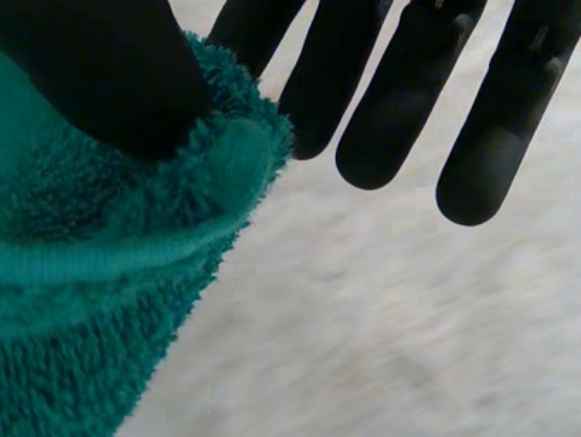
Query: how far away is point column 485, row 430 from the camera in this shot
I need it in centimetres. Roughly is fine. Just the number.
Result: 52
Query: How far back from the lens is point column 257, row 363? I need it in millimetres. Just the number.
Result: 513
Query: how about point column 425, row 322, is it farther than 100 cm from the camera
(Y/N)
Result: N
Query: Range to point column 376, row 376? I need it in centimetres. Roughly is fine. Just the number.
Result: 53
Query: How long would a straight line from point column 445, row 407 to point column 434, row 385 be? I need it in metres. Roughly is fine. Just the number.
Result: 0.02
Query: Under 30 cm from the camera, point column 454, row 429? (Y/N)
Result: N
